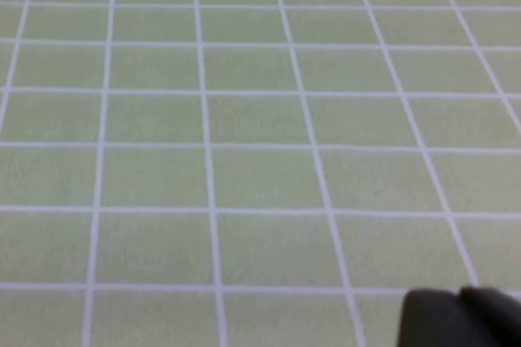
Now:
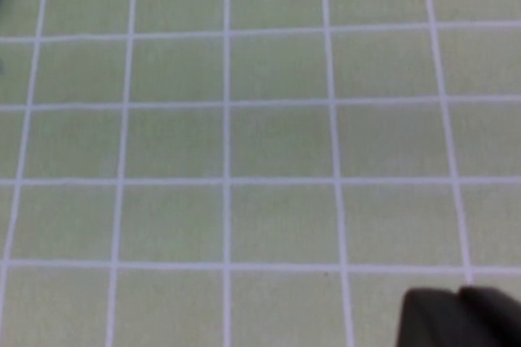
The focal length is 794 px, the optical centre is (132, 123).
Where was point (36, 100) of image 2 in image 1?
out of view
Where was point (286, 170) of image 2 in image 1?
[160, 276]
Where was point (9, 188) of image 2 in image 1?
out of view
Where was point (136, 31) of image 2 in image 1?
[1, 139]
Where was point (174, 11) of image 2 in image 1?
[46, 123]
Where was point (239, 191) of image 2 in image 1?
[104, 297]
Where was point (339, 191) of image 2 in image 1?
[220, 300]
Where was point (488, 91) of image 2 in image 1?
[377, 207]
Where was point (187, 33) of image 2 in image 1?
[58, 143]
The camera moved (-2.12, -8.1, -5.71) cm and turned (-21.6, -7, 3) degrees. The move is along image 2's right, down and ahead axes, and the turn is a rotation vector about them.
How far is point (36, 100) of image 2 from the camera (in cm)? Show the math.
In image 1: out of view, so can't triangulate
Depth by eye ≈ 39.6 cm
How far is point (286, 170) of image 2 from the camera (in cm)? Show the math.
In image 1: (160, 276)
Lens distortion: small
With the camera's turn undone = (160, 276) rotated by (21.6, 7, -3) degrees = (259, -31)
Shift in y = -31 − 170 = -201 px
Pixels from centre = -31 − 123 = -154 px
Depth = (focal length × move down − pixels from centre × move ahead) ÷ shift = (794 × (-8.1) − (-154) × (-5.71)) ÷ (-201) = (-6431.4 − 879.34) ÷ (-201) = -7310.74 ÷ (-201) = 36.4 cm
